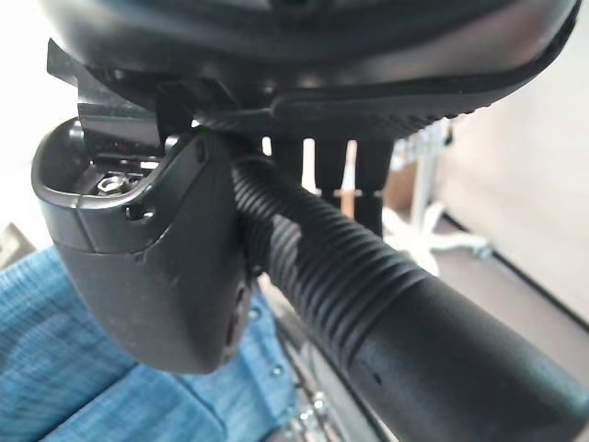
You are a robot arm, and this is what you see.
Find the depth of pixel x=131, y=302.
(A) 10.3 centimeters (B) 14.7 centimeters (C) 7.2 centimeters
(C) 7.2 centimeters
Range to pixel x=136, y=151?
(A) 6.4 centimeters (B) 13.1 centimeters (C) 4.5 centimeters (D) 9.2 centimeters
(A) 6.4 centimeters
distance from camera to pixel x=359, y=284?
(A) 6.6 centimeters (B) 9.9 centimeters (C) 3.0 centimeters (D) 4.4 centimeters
(A) 6.6 centimeters
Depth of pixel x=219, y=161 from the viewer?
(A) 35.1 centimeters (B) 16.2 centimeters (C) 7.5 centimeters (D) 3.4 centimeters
(C) 7.5 centimeters
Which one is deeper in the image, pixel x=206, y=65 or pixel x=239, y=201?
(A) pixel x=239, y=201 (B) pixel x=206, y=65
(A) pixel x=239, y=201
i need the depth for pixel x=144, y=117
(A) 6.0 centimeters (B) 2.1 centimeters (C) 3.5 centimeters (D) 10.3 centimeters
(A) 6.0 centimeters
